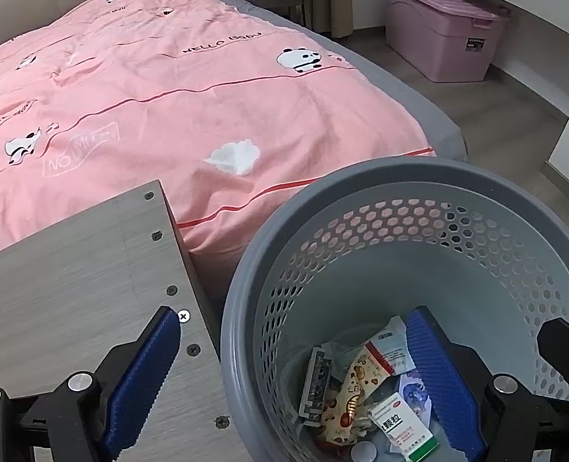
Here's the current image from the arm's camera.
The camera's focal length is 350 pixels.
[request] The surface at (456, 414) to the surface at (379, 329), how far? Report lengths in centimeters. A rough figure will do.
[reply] 35
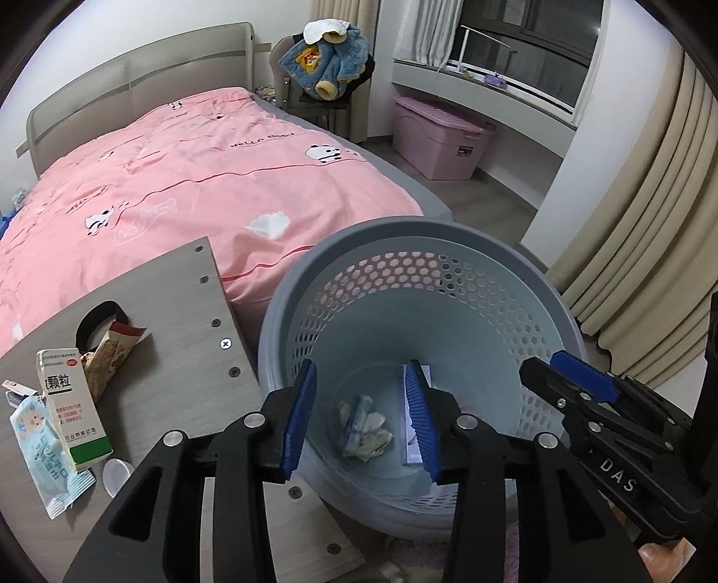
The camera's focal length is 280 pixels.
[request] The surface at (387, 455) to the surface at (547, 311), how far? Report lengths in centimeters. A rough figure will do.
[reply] 28
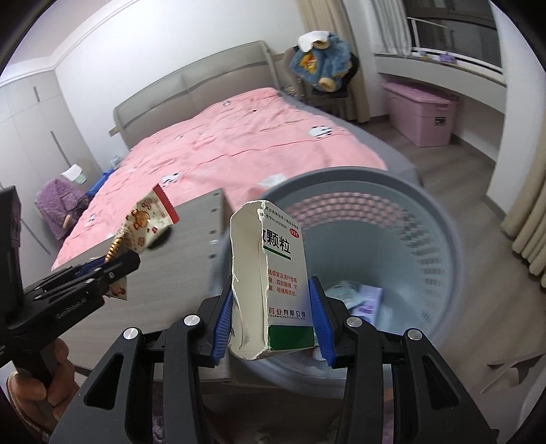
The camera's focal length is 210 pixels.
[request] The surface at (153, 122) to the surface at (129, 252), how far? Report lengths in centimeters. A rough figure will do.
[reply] 236
